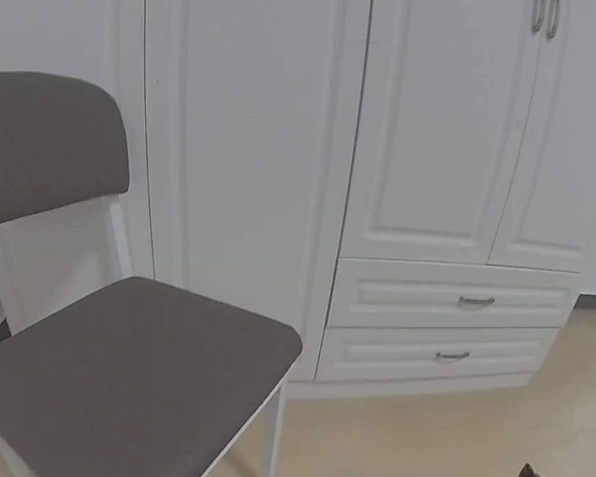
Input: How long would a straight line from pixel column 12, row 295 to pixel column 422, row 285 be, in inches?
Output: Around 38.8 inches
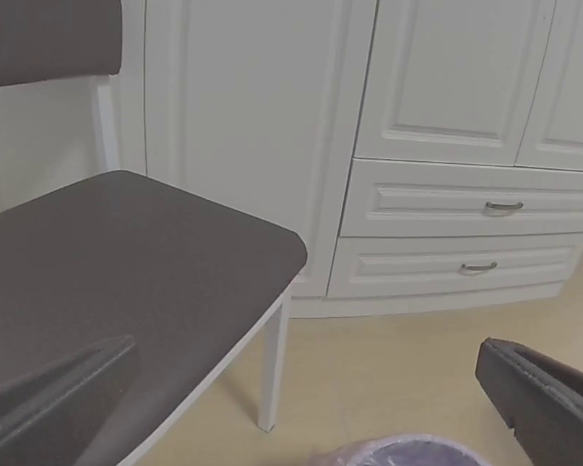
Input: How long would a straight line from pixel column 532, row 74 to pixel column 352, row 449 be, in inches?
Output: Around 30.4 inches
